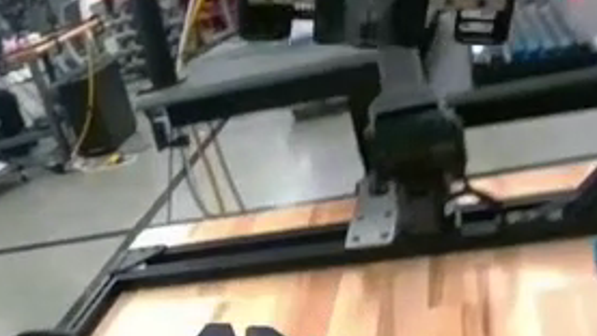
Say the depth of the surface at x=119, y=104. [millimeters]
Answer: roughly 4171 millimeters
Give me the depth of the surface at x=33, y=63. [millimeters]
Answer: roughly 3993 millimeters
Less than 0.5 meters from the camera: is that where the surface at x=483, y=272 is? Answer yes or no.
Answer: no
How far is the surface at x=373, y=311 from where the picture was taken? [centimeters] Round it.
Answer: roughly 69 centimeters
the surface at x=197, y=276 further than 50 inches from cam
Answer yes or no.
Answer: no
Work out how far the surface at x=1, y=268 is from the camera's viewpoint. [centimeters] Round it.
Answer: roughly 301 centimeters
